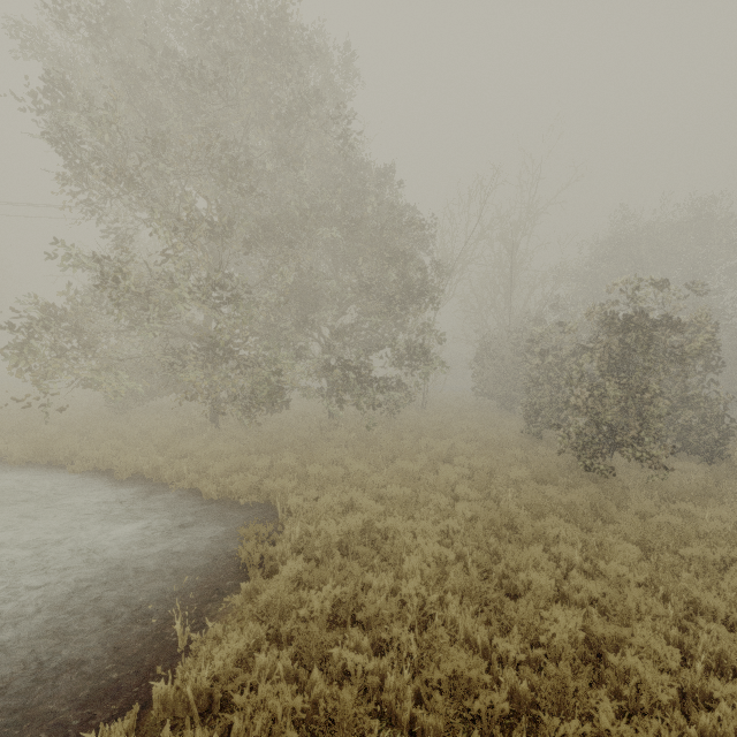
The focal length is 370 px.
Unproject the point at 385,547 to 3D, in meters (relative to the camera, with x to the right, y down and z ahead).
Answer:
(0.29, 3.10, 6.38)

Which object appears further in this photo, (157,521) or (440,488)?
(440,488)

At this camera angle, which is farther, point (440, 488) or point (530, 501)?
point (440, 488)

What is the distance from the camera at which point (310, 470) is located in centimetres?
981

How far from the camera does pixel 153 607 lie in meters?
5.34

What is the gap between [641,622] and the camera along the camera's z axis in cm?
483

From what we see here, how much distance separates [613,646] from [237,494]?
26.1ft

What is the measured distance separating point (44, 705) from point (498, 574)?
232 inches

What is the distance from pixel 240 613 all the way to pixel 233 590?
0.58 metres

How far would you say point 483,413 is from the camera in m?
20.8

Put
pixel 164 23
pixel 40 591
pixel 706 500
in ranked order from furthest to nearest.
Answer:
pixel 164 23
pixel 706 500
pixel 40 591

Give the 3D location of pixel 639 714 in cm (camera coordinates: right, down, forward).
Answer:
(288, 368, 392)

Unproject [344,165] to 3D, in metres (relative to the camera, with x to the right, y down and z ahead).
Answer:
(-0.90, -7.76, 14.06)

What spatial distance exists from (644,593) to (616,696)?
213 centimetres

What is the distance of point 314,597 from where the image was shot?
4715mm

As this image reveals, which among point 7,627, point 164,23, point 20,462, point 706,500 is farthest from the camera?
point 164,23

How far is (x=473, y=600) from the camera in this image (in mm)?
5508

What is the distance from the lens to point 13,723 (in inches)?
144

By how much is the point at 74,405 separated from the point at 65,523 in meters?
14.4

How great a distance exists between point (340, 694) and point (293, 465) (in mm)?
7274

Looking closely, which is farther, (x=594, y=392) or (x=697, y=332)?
(x=697, y=332)

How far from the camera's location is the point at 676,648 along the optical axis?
448 cm

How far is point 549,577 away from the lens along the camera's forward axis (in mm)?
5910
